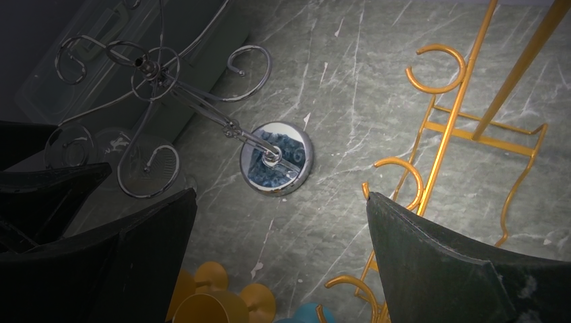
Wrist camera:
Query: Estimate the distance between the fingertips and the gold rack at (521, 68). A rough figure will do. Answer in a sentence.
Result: The distance from the fingertips to the gold rack at (521, 68) is 25 cm.
